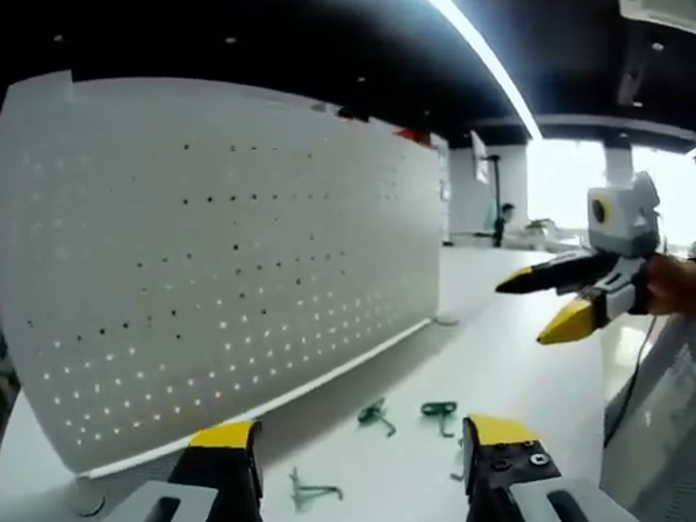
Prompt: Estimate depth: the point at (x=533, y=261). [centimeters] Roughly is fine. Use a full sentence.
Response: The range from the camera to the point at (x=533, y=261) is 130 cm.

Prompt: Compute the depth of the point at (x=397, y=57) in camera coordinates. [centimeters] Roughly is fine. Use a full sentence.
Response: The camera sees the point at (x=397, y=57) at a depth of 260 cm.

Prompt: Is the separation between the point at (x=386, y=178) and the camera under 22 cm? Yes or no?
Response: no

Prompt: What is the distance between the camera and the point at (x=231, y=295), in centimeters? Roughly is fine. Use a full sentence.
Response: The point at (x=231, y=295) lies at roughly 29 cm from the camera.

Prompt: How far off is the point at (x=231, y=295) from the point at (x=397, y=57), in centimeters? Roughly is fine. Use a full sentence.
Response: The real-world distance between the point at (x=397, y=57) and the point at (x=231, y=295) is approximately 333 cm.

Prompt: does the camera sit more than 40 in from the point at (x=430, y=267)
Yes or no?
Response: no

